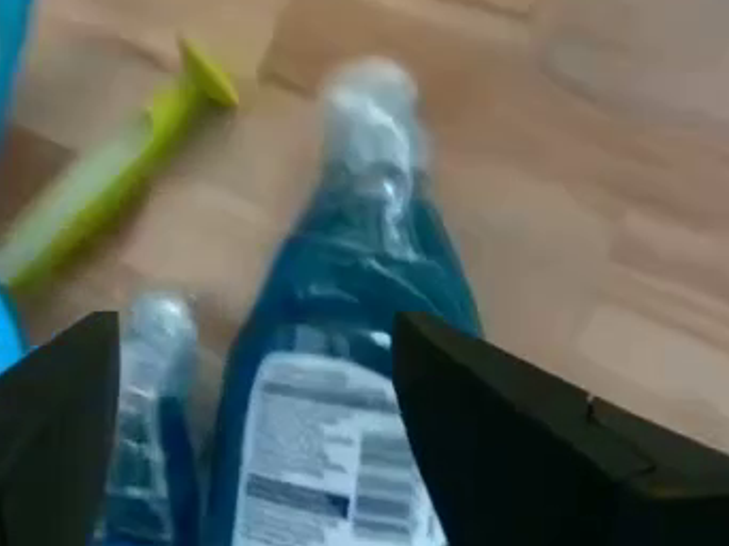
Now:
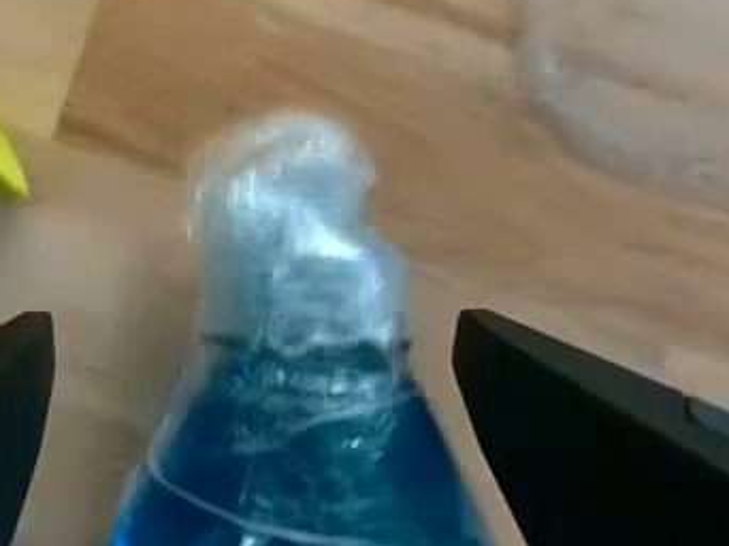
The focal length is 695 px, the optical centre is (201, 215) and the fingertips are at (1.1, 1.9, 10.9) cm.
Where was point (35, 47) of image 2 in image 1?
[249, 33]
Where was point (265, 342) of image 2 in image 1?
[345, 164]
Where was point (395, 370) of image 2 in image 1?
[411, 185]
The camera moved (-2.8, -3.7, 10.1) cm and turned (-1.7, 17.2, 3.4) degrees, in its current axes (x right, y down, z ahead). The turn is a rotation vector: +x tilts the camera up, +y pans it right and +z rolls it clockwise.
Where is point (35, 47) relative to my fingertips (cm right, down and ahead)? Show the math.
In image 1: (249, 33)
Lens distortion: small
Corrected for the turn = (249, 33) rotated by (1.7, -17.2, -3.4) degrees = (25, 9)
Shift in y = 9 - 47 = -38 px
Pixels from centre = 9 - 215 = -206 px
Depth = (focal length * move down - pixels from centre * move ahead) / shift = (695 * (-3.7) - (-206) * 10.1) / (-38) = (-2571.5 - (-2080.6)) / (-38) = -490.9 / (-38) = 12.9 cm
Right of the camera = (x - centre x) * depth / focal length = (35 - 201) * 12.9 / 695 = -3.1 cm
Down from the camera = (y - centre y) * depth / focal length = (47 - 215) * 12.9 / 695 = -3.1 cm
Offset = (right, down, depth) - fingertips = (-3.1, -3.1, 12.9) - (1.1, 1.9, 10.9) = (-4.2, -5.0, 2.0) cm
Would the fingertips close on that exact spot? no
